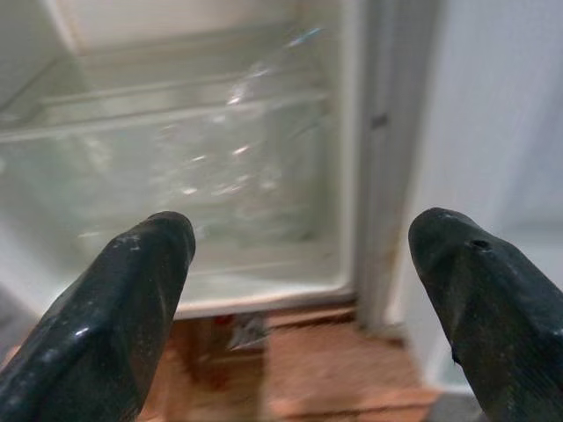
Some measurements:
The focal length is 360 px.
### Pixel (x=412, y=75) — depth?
Approximately 22.2cm.

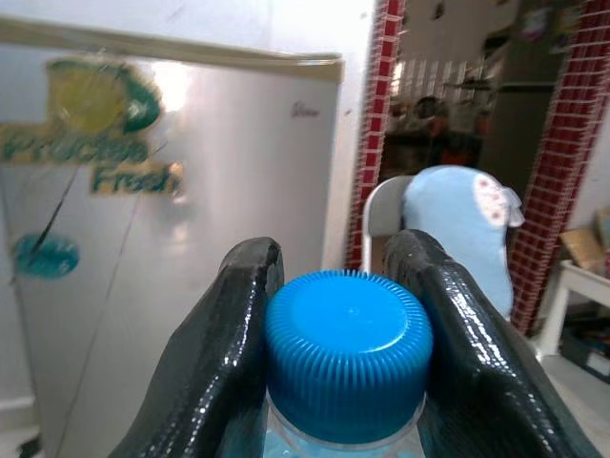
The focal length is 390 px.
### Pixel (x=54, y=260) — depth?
Approximately 51.7cm.

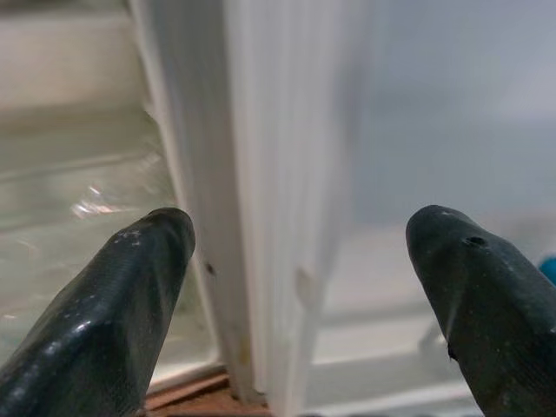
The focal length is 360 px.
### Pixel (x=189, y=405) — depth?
Approximately 47.0cm.

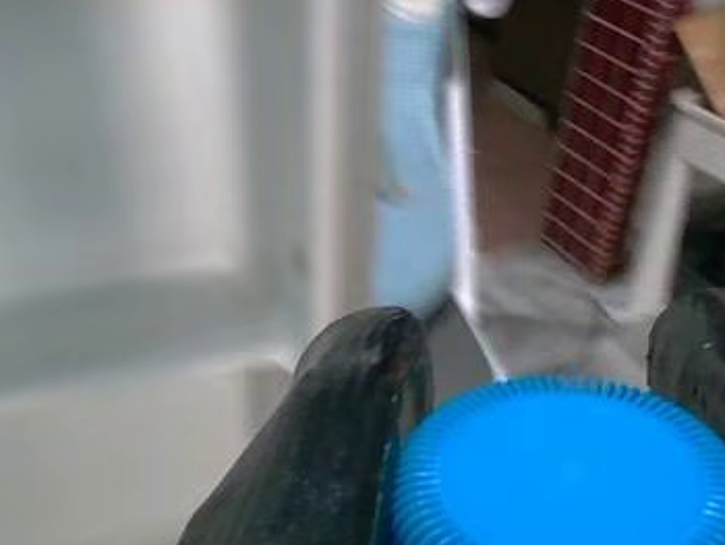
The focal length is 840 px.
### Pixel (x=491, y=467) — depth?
Approximately 6.8cm.

